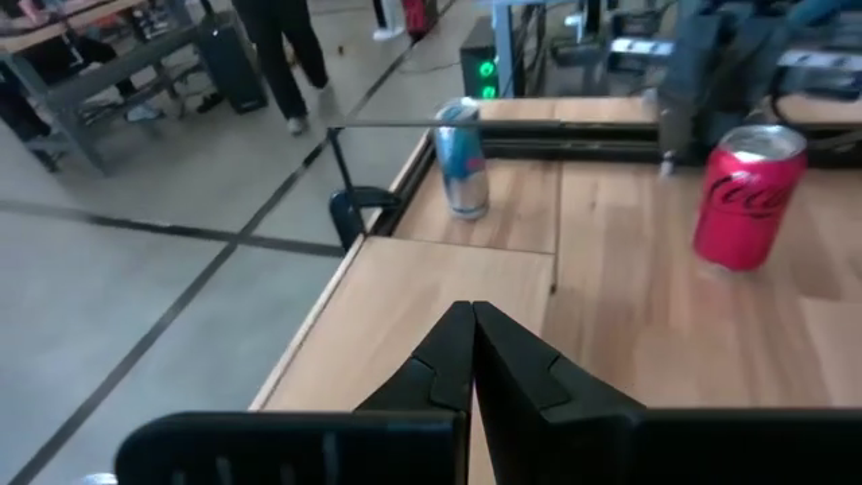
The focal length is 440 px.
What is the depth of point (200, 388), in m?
1.44
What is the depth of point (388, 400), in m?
0.06
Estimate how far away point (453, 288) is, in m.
0.40
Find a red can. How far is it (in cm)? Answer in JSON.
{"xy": [758, 160], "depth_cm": 33.6}
